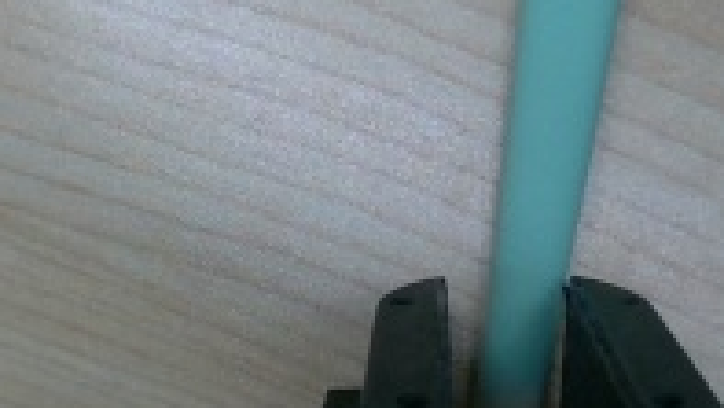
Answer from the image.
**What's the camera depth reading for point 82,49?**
approximately 4.8 inches

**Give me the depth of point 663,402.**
approximately 2.7 inches

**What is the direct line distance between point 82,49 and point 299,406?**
approximately 2.4 inches

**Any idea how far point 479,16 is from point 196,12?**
approximately 1.6 inches

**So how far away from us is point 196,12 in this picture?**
approximately 4.8 inches

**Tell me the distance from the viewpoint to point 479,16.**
approximately 4.6 inches

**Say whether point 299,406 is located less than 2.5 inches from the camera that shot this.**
nope

